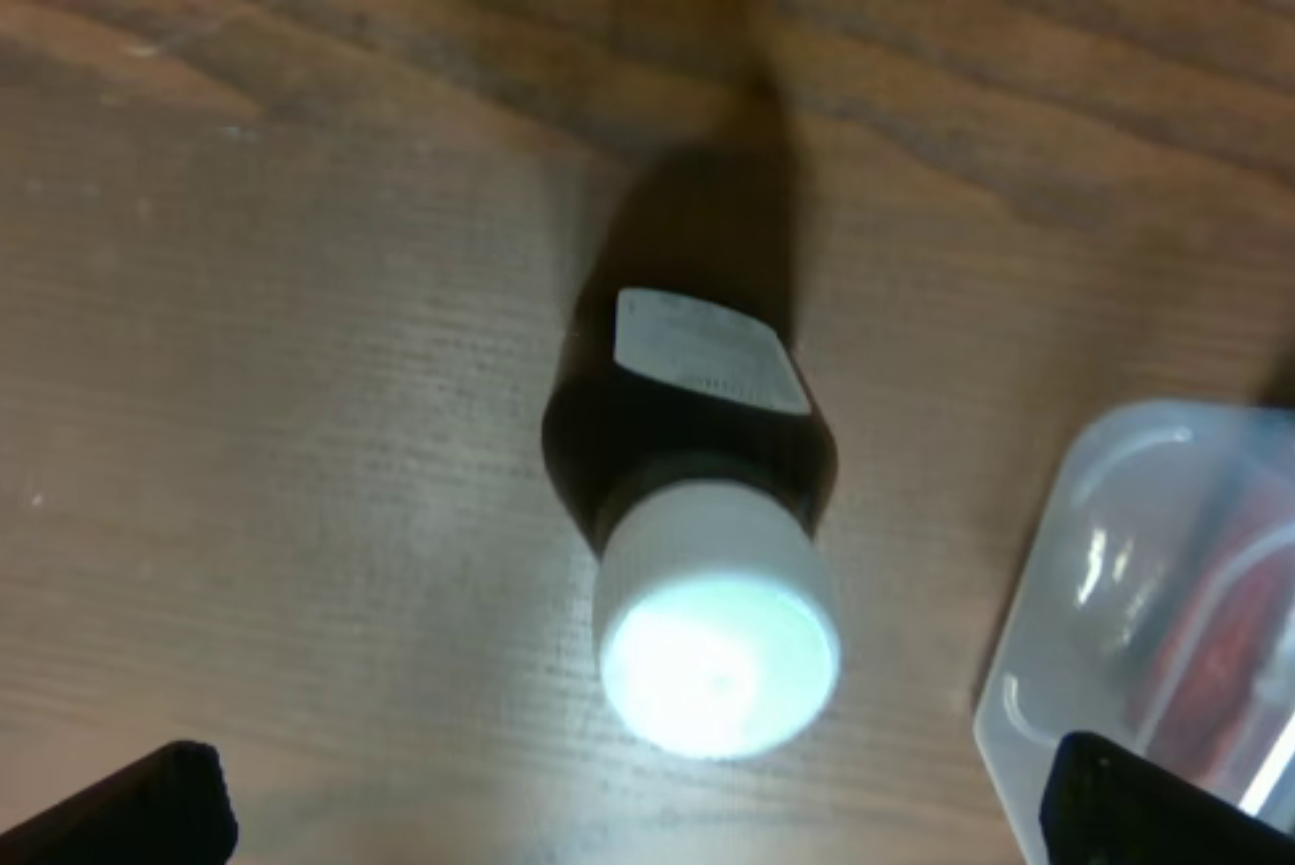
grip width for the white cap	28 mm
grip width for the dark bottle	46 mm
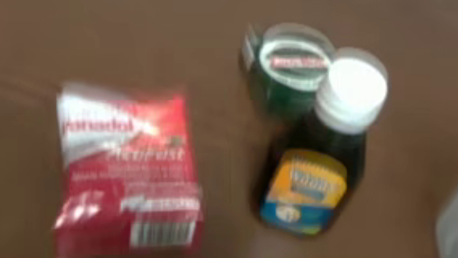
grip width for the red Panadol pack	62 mm
